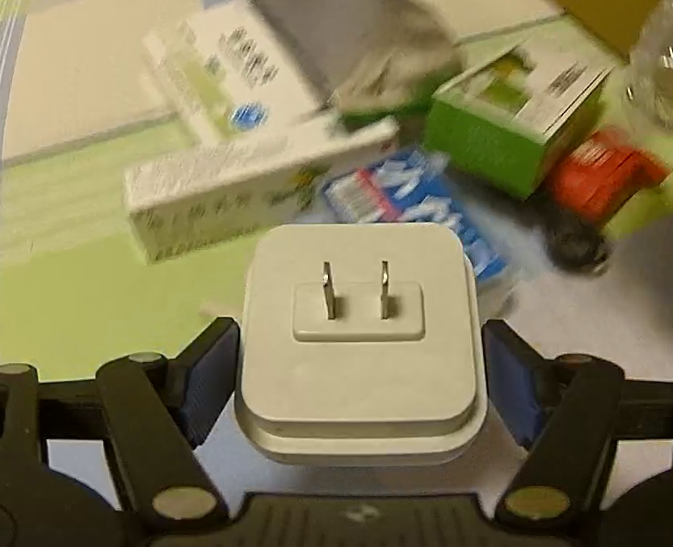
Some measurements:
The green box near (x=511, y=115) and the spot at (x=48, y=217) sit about 0.237 metres from each other.
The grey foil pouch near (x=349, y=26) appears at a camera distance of 0.289 metres.
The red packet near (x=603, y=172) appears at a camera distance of 0.270 metres.
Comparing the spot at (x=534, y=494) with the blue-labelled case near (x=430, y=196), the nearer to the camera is the spot at (x=534, y=494).
